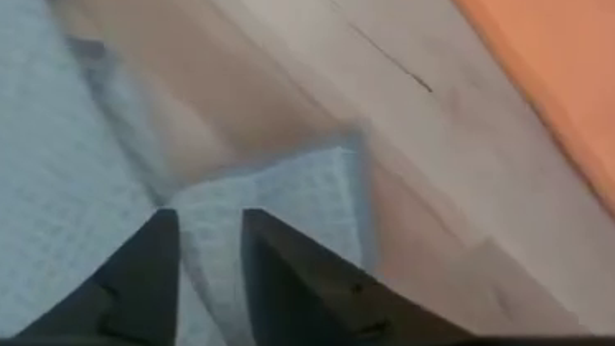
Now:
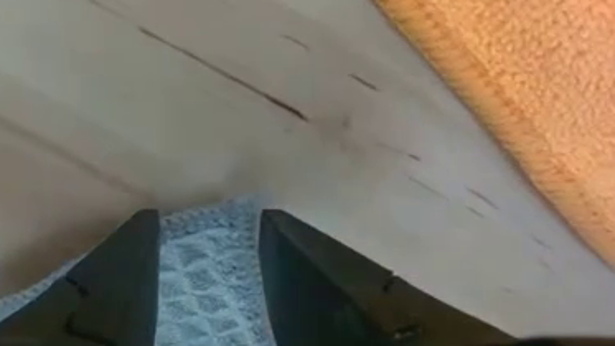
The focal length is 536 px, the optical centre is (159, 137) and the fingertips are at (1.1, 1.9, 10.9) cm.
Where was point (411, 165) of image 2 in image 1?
[490, 131]
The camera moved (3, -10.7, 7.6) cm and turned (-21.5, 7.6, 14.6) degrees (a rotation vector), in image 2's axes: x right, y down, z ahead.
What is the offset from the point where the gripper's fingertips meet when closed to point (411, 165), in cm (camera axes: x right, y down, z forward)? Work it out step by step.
In image 1: (490, 131)
Lens distortion: small
Corrected for the turn = (490, 131) rotated by (21.5, -7.6, -14.6) degrees = (389, -152)
Parallax in y = -152 - 165 = -317 px
Pixels from centre = -152 - 137 = -289 px
Depth = (focal length * move down - pixels from centre * move ahead) / parallax = (536 * (-10.7) - (-289) * 7.6) / (-317) = (-5735.2 - (-2196.4)) / (-317) = -3538.8 / (-317) = 11.2 cm
Right of the camera = (x - centre x) * depth / focal length = (411 - 159) * 11.2 / 536 = 5.3 cm
Down from the camera = (y - centre y) * depth / focal length = (165 - 137) * 11.2 / 536 = 0.6 cm
From the fingertips = (right, down, depth) - fingertips = (5.3, 0.6, 11.2) - (1.1, 1.9, 10.9) = (4.2, -1.3, 0.3) cm
Between the fingers? maybe
